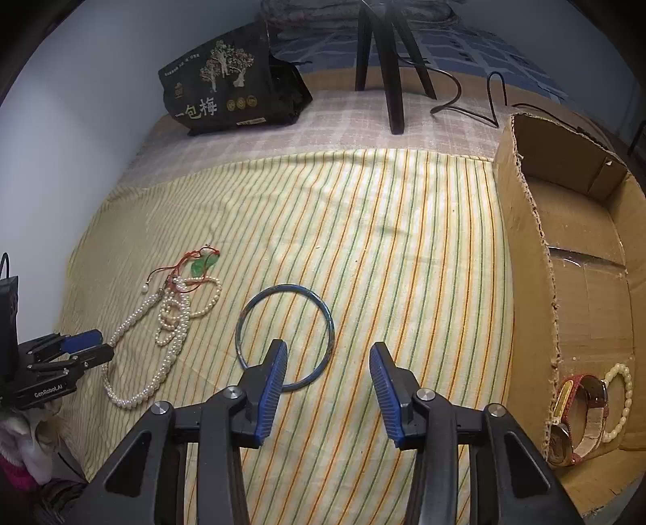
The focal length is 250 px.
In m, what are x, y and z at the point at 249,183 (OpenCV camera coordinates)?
(-0.076, -0.099, 0.230)

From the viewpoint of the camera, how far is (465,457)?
10.3 centimetres

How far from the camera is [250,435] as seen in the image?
0.062 m

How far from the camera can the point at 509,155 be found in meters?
0.112

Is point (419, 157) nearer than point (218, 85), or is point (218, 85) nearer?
point (419, 157)

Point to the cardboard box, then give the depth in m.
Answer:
(525, 210), 0.098 m

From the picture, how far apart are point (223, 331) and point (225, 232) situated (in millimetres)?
92

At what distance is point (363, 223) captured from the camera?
18.1 cm

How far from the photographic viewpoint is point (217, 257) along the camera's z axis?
202mm

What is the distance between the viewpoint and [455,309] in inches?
5.51

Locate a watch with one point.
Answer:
(582,416)

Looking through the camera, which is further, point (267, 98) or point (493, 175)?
point (267, 98)

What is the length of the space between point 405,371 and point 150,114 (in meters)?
0.703

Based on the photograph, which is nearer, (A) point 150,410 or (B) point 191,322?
(A) point 150,410

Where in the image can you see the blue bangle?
[285,337]

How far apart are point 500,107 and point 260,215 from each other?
34.9cm

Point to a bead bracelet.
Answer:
[622,400]

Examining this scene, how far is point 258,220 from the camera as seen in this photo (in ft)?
0.675

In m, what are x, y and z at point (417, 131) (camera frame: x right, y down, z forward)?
(0.098, -0.158, 0.215)

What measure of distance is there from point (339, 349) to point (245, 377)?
7.4 centimetres

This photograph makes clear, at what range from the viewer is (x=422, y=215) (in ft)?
0.564
